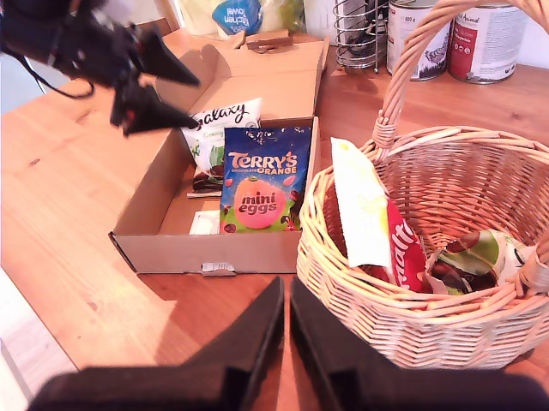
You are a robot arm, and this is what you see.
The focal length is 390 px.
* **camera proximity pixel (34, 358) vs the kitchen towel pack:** Pixel (34, 358)
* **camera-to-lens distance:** No lens in this image
